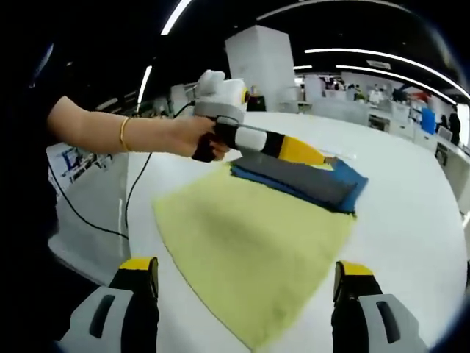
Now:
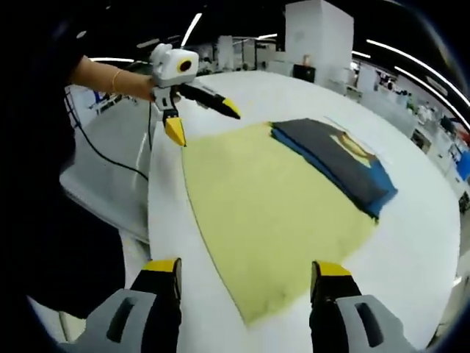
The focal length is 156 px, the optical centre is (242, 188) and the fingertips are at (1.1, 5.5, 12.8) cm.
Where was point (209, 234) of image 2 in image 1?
[194, 279]
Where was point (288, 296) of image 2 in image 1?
[288, 312]
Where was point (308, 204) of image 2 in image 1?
[279, 226]
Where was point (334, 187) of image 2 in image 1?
[302, 202]
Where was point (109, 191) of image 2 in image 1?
[95, 255]
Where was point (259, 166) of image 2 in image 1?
[225, 205]
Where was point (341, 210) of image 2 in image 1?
[315, 219]
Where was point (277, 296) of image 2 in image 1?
[273, 317]
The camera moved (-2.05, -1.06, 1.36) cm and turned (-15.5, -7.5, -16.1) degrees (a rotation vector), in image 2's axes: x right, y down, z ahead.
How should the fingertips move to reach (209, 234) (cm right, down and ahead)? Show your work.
Match in image 1: (194, 279)
Lens distortion: too large to triangulate
Depth ≈ 19.0 cm
Right of the camera ≈ -4.2 cm
Down from the camera ≈ 6.0 cm
Offset = (right, down, depth) − fingertips = (-4.2, 6.0, 19.0) − (1.1, 5.5, 12.8) = (-5.3, 0.5, 6.2) cm
If I closed now, would that point be between the fingertips? no
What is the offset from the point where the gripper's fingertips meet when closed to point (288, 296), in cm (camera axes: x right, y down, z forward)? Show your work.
Match in image 1: (288, 312)
Lens distortion: too large to triangulate
Depth ≈ 13.6 cm
Right of the camera ≈ 5.0 cm
Down from the camera ≈ 11.8 cm
Offset = (right, down, depth) − fingertips = (5.0, 11.8, 13.6) − (1.1, 5.5, 12.8) = (3.9, 6.3, 0.8) cm
If I closed now, would that point be between the fingertips? no
